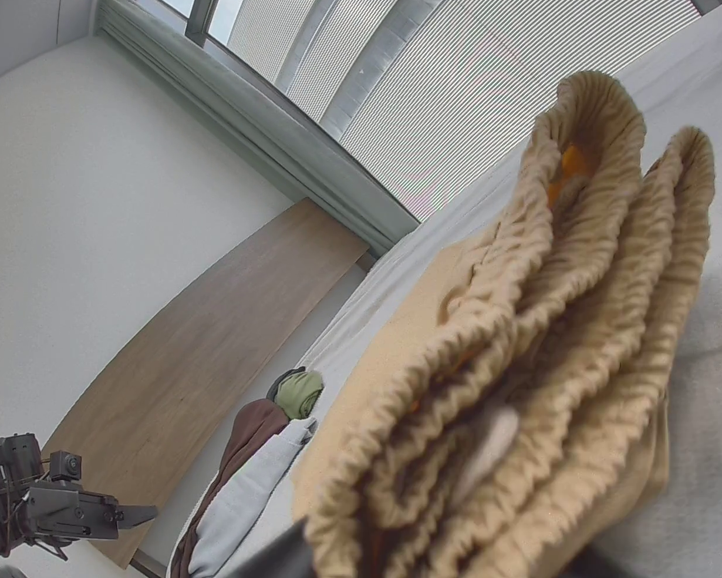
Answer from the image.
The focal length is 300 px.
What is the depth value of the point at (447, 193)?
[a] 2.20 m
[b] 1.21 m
[b] 1.21 m
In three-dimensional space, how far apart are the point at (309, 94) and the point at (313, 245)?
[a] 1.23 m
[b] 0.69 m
[b] 0.69 m
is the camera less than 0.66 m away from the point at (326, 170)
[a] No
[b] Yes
[a] No
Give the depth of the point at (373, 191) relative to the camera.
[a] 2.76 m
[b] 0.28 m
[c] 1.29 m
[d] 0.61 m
[c] 1.29 m
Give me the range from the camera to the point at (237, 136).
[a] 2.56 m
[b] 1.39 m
[b] 1.39 m
